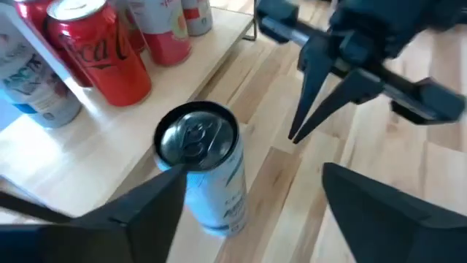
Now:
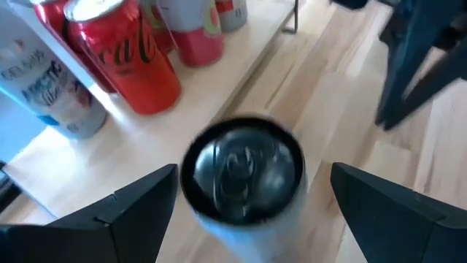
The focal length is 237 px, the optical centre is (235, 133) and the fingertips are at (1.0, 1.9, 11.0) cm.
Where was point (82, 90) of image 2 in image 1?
[59, 82]
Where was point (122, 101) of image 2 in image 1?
[96, 93]
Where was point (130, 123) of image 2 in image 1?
[103, 113]
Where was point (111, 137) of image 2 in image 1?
[85, 126]
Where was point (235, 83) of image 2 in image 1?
[200, 81]
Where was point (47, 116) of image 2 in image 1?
[24, 104]
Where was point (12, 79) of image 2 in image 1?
out of view
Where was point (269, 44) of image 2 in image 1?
[231, 49]
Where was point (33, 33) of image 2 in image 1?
[16, 28]
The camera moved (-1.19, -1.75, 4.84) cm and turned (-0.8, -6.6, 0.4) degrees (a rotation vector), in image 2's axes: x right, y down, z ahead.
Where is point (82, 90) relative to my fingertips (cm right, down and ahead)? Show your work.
In image 1: (59, 82)
Lens distortion: small
With the camera's turn undone = (59, 82) rotated by (0.8, 6.6, -0.4) degrees = (97, 83)
Disparity in x = 97 - 82 = 15 px
Pixels from centre = 97 - 235 = -138 px
Depth = (focal length * move right - pixels from centre * move ahead) / disparity = (237 * (-1.19) - (-138) * 4.84) / 15 = (-282.03 - (-667.92)) / 15 = 385.89 / 15 = 25.7 cm
Right of the camera ≈ -16.8 cm
Down from the camera ≈ -4.8 cm
Offset = (right, down, depth) - fingertips = (-16.8, -4.8, 25.7) - (1.0, 1.9, 11.0) = (-17.8, -6.7, 14.7) cm
Between the fingers? no
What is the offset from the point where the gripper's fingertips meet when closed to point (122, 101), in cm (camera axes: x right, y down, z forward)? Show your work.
In image 1: (96, 93)
Lens distortion: small
With the camera's turn undone = (96, 93) rotated by (0.8, 6.6, -0.4) degrees = (130, 93)
Disparity in x = 130 - 122 = 8 px, too small to triangulate
Depth by eye ≈ 30.5 cm
Right of the camera = (x - centre x) * depth / focal length = (122 - 235) * 30.5 / 237 = -14.5 cm
Down from the camera = (y - centre y) * depth / focal length = (101 - 133) * 30.5 / 237 = -4.1 cm
Offset = (right, down, depth) - fingertips = (-14.5, -4.1, 30.5) - (1.0, 1.9, 11.0) = (-15.5, -6.0, 19.5) cm
Between the fingers? no
